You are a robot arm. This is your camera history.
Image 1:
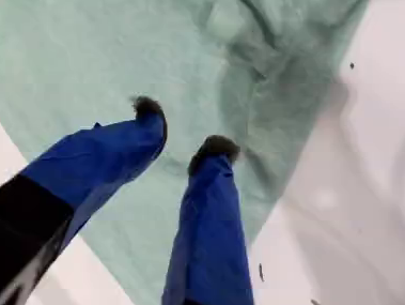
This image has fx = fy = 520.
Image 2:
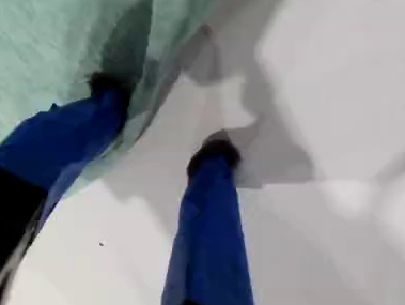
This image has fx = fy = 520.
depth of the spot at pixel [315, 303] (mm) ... 164
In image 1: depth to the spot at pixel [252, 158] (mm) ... 319
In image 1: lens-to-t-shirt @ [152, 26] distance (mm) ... 322
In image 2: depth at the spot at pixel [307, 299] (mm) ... 164
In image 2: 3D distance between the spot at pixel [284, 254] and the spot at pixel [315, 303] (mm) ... 20
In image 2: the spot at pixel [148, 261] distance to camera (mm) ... 185
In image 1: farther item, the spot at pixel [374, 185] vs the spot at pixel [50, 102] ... spot at pixel [50, 102]
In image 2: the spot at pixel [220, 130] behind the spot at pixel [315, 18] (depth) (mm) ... 25
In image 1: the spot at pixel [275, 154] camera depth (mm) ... 313
